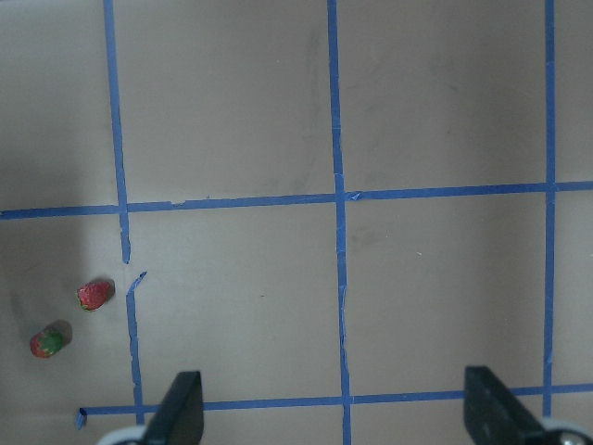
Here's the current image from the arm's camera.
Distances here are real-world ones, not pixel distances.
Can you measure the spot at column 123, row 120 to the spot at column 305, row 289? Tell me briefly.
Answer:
Straight line: 27.6 centimetres.
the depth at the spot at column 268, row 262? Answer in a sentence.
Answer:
I'd estimate 48.9 centimetres.
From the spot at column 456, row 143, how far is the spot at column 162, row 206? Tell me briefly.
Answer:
Somewhere around 33.5 centimetres.
